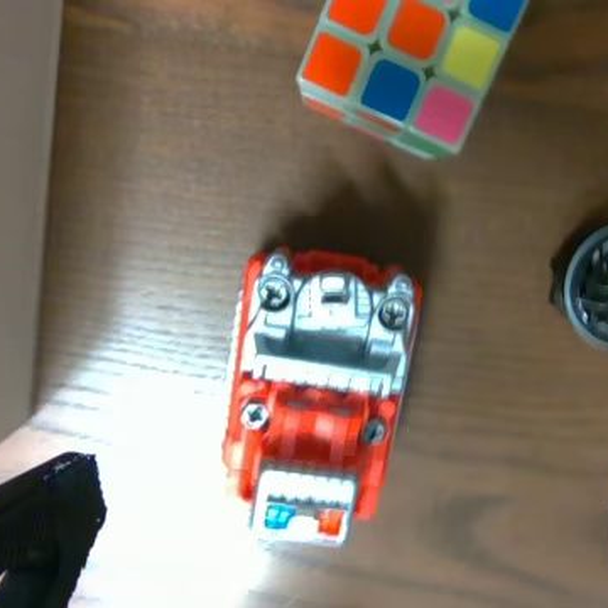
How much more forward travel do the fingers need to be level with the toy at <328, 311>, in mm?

86 mm

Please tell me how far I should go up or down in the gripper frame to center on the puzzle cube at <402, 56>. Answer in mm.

Up 70 mm

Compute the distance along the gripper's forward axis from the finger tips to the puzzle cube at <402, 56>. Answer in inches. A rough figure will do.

4 in

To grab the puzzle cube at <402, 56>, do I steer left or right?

Right

